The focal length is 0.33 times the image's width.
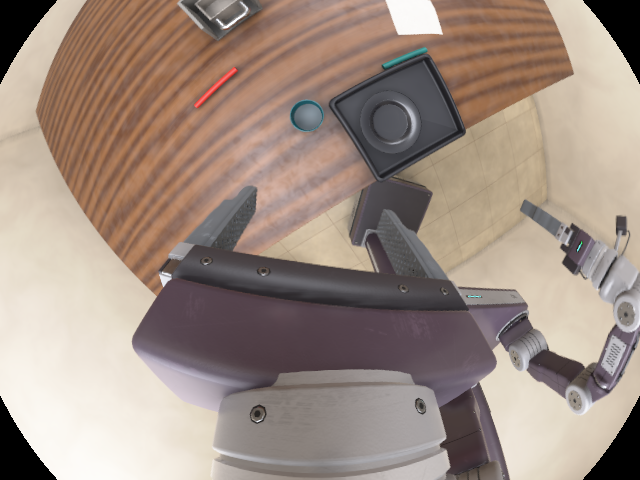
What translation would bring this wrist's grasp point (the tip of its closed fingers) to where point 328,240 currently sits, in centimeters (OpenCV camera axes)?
(6.1, 3.0, 133.6)

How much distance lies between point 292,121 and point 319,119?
0.283 feet

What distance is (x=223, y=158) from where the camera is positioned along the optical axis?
19.59 inches

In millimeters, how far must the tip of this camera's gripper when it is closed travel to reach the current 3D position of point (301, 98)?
397

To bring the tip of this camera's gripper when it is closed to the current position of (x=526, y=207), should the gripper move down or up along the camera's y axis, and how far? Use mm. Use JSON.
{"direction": "up", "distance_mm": 31}

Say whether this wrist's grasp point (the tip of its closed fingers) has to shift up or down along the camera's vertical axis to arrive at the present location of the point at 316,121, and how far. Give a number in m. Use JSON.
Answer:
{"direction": "up", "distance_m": 0.257}

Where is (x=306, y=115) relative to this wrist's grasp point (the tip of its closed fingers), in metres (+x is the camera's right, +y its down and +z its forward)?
(-0.032, -0.270, 0.267)

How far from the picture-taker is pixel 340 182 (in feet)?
1.782

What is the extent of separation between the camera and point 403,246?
13.8 centimetres

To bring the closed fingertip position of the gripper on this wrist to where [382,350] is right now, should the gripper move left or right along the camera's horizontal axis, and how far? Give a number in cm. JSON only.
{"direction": "right", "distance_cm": 1.7}

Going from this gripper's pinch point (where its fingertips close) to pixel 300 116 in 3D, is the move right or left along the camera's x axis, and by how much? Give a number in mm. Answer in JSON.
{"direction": "left", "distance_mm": 46}

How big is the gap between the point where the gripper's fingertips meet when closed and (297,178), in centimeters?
38.0

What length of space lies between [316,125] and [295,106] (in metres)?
0.086

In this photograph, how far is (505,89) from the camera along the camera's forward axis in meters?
0.365

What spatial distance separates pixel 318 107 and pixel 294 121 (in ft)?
0.213

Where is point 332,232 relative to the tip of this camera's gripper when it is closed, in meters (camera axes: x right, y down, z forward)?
(0.087, -0.026, 1.304)

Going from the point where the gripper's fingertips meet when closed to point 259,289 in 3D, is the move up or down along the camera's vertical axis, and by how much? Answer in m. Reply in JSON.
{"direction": "down", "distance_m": 0.041}

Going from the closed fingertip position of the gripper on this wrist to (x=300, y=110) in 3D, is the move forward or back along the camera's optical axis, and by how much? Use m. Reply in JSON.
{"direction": "forward", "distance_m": 0.260}

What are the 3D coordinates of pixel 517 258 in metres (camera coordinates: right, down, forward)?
(1.684, 0.158, 1.274)

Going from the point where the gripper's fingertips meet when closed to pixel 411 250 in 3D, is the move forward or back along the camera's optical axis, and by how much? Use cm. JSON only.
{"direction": "back", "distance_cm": 5.7}
